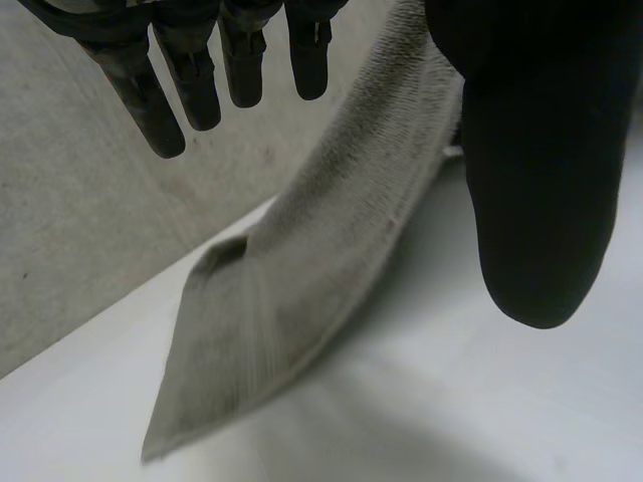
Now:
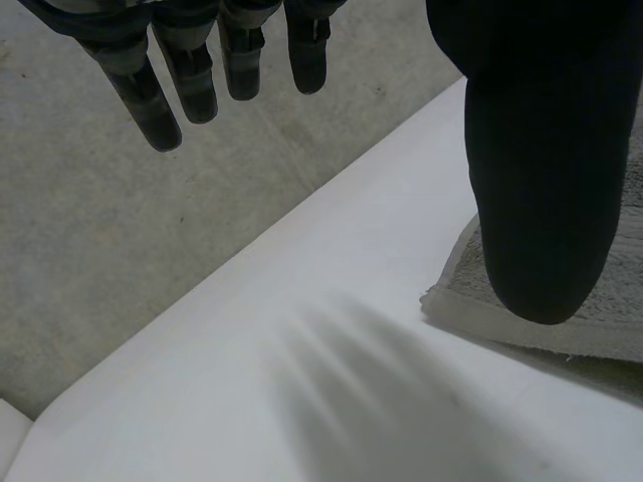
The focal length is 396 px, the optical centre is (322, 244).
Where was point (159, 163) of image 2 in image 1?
[3, 207]
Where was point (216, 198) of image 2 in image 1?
[74, 252]
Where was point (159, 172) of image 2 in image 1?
[0, 218]
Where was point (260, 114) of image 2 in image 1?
[137, 165]
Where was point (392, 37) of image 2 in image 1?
[282, 106]
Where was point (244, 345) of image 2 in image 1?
[67, 437]
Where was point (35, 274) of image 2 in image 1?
out of view
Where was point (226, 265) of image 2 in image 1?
[79, 330]
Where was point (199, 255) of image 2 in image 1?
[45, 318]
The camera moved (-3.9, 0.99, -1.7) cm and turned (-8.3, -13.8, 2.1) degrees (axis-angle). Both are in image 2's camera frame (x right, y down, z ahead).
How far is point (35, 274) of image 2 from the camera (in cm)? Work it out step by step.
Same point in image 1: out of view, so can't triangulate
Depth: about 55.8 cm
